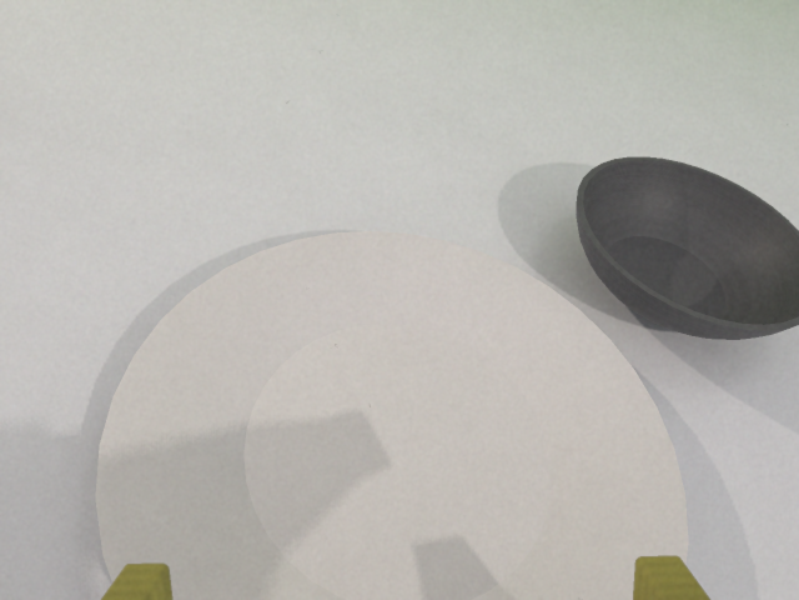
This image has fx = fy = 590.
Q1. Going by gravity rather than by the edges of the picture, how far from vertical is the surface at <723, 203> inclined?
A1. 27°.

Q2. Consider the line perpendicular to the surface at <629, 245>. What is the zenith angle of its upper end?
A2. 0°.

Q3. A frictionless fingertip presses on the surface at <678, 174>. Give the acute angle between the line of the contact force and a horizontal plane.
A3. 20°.

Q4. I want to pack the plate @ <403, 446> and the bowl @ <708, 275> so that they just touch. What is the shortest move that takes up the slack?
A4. 1.9 cm.

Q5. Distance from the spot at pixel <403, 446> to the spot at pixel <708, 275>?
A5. 18.3 cm.

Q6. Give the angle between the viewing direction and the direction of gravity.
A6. 43°.

